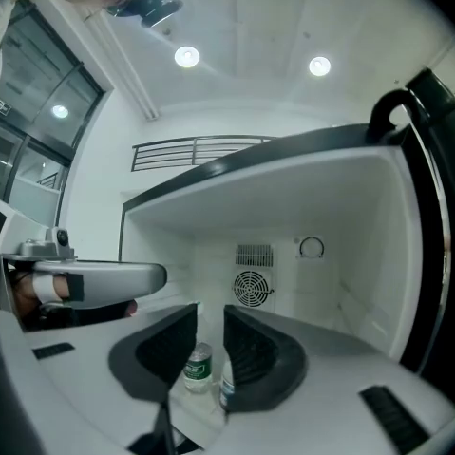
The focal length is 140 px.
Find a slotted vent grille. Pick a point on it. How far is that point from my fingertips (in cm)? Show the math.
Where the fingertips would meet: pixel (202, 301), depth ~ 10.7 cm
Slotted vent grille: pixel (249, 255), depth ~ 32.1 cm
Forward = object depth - fingertip depth = 32.1 - 10.7 = 21.4 cm
Right of the fingertips ~ 9.6 cm
Down from the fingertips ~ -0.5 cm
Total distance = sqrt(forward**2 + right**2 + down**2) = sqrt(21.4**2 + 9.6**2 + (-0.5)**2) = 23.5 cm
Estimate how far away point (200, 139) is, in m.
3.025
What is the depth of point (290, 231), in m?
0.270
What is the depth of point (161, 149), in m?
3.123
